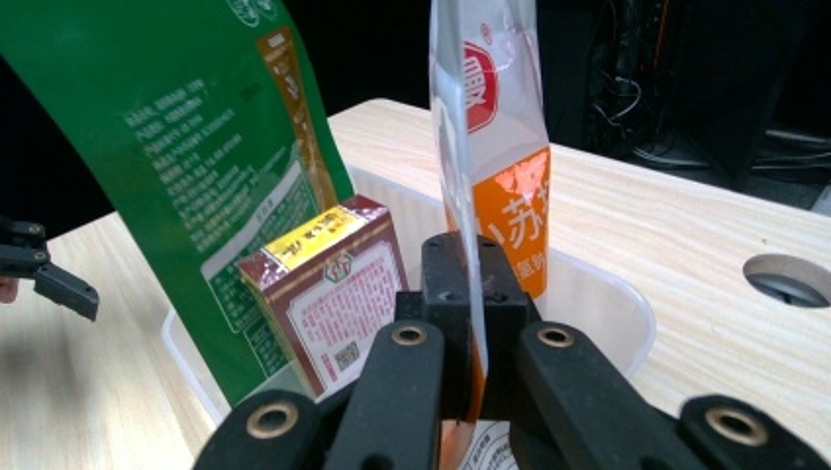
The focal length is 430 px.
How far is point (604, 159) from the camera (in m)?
0.42
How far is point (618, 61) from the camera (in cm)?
147.0
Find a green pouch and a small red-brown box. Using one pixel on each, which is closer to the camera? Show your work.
Green pouch: pixel (185, 128), depth: about 13.7 cm
Small red-brown box: pixel (326, 294), depth: about 16.0 cm
Compare the depths: 13.7 < 16.0
Answer: green pouch
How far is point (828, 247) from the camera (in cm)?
28.7
